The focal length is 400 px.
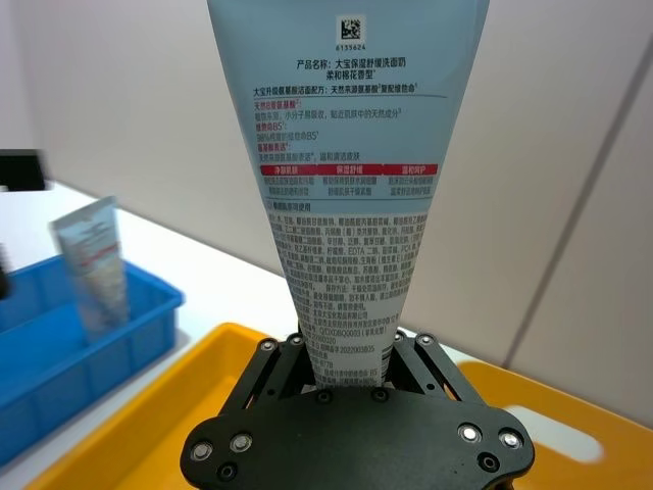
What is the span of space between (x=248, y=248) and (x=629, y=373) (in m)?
0.537

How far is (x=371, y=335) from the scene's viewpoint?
12.0cm

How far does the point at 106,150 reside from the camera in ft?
2.333

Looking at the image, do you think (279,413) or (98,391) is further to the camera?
(98,391)

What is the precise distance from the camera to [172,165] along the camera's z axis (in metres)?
0.658

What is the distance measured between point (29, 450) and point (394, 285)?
1.328 ft

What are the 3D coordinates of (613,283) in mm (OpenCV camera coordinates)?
(303, 42, 421)

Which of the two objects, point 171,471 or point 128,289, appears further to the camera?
point 128,289

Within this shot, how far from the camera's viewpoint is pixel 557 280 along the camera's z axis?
1.474 ft

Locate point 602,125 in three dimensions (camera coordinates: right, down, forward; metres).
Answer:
(0.253, -0.110, 0.366)

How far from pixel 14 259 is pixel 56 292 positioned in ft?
0.491

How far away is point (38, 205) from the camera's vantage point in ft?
2.344

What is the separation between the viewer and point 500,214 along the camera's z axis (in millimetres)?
448

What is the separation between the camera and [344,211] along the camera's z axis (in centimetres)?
9.9

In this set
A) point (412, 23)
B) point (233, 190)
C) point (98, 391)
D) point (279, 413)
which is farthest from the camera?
point (233, 190)

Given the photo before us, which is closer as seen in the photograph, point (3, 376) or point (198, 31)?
point (3, 376)

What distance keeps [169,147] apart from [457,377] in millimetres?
621

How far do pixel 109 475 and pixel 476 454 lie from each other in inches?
13.02

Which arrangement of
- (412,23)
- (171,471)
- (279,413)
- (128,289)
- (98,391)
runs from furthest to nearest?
(128,289) > (98,391) > (171,471) > (279,413) > (412,23)

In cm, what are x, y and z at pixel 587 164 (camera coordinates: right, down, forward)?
(25.2, -7.7, 38.6)

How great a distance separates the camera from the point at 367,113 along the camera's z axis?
0.287 feet

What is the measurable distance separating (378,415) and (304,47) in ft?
0.313

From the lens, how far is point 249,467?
0.321 ft
